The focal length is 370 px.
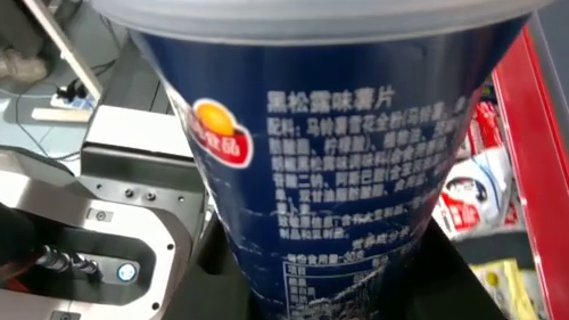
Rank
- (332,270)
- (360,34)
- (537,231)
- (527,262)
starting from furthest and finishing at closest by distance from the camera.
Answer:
(527,262) > (537,231) > (332,270) > (360,34)

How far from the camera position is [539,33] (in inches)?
12.85

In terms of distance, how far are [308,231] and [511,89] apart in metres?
0.340

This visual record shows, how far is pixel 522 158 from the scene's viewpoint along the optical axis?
0.301 meters

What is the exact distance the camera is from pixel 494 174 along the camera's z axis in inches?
24.58

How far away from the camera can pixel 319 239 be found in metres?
0.063

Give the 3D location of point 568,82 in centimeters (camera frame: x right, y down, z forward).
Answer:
(22.8, -6.2, 30.1)

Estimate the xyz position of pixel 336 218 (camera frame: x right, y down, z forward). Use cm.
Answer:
(0.8, 0.9, 6.0)

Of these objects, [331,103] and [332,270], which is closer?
[331,103]

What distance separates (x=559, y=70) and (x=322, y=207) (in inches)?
13.41

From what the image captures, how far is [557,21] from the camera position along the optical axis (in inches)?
13.14

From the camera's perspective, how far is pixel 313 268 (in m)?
0.069

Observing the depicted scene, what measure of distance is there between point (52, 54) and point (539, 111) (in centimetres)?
169.6

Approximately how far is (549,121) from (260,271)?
309 millimetres

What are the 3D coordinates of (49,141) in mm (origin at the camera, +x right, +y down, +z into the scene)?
(-833, -64, 1317)

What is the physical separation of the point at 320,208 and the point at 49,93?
1.649 m

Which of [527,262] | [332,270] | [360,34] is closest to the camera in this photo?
[360,34]

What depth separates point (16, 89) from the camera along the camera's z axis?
1442mm

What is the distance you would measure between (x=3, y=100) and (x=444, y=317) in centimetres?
176.0

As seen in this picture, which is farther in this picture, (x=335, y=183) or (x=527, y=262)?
(x=527, y=262)

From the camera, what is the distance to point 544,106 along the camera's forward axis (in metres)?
0.299

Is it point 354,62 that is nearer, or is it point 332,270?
point 354,62

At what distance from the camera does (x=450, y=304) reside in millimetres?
77
